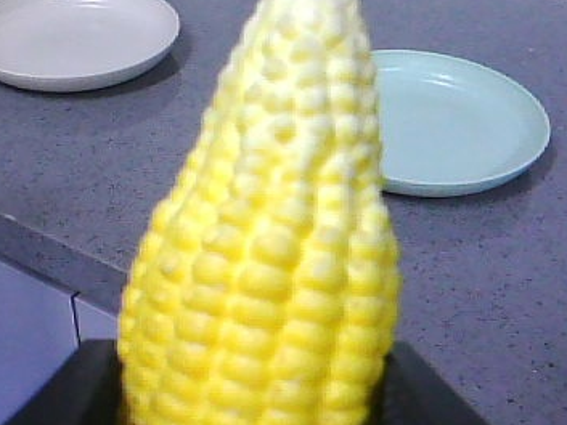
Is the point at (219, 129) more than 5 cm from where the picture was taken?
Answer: yes
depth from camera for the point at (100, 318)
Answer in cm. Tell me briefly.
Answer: Depth: 59.0 cm.
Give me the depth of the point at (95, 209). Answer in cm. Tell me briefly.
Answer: 58.0 cm or so.
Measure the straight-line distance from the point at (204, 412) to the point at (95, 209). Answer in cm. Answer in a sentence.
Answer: The distance is about 49.8 cm.
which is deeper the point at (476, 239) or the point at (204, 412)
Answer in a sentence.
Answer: The point at (476, 239) is the more distant one.
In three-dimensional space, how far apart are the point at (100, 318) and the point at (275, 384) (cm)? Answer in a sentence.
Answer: That's roughly 51.2 cm.
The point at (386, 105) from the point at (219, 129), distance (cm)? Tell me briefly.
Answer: Straight line: 59.2 cm.
